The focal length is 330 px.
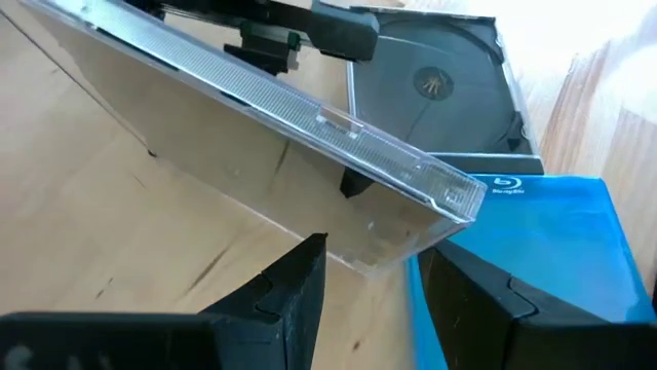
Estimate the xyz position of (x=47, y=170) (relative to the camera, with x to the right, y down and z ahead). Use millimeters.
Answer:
(-165, -11, 191)

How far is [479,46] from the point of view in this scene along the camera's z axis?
26.1 centimetres

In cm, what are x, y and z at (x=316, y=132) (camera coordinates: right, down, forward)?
(-0.4, -1.4, 8.1)

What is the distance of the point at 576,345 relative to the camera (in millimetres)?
43

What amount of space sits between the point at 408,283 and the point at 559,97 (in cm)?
19.7

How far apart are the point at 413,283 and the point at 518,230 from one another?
0.237 ft

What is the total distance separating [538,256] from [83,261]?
0.25 m

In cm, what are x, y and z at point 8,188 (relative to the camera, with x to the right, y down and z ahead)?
(-18.1, 0.0, 18.4)

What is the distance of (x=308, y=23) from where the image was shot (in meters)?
0.18

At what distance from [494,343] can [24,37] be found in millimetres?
316

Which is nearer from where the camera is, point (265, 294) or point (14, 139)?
point (265, 294)

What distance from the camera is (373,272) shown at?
7.34 inches

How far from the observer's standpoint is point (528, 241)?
19.5cm

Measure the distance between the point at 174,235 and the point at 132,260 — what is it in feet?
0.08

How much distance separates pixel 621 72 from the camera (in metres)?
0.28

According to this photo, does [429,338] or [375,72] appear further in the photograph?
[375,72]

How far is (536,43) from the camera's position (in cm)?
27.8

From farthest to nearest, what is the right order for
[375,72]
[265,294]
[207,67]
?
[375,72] → [207,67] → [265,294]

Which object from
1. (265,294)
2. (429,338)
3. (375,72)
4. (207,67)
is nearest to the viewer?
(265,294)

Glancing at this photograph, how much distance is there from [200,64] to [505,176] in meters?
0.19

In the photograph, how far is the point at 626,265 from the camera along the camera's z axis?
0.632 feet

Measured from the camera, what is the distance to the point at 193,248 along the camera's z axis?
0.18 meters

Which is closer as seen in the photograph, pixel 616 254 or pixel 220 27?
pixel 616 254
